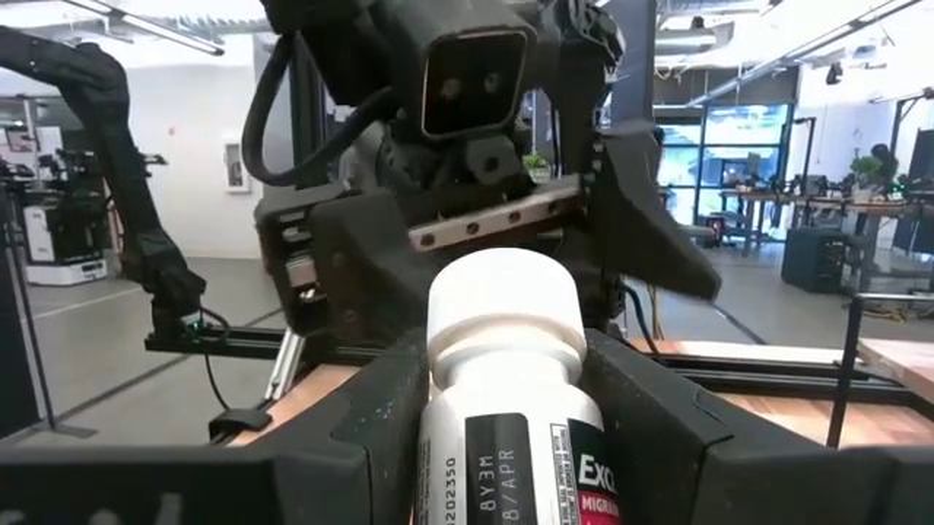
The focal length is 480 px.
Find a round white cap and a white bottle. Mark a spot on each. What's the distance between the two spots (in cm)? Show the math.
Round white cap: pixel (507, 283), depth ≈ 8.8 cm
White bottle: pixel (514, 468), depth ≈ 7.4 cm
Difference in the image plane ≈ 2.8 cm
Depth difference = 8.8 - 7.4 = 1.4 cm
Distance = √(difference in the image plane² + depth difference²) = √(2.8² + 1.4²) = 3.1 cm
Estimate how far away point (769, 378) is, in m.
0.579
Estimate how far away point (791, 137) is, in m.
4.528
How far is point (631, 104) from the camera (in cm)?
91.8
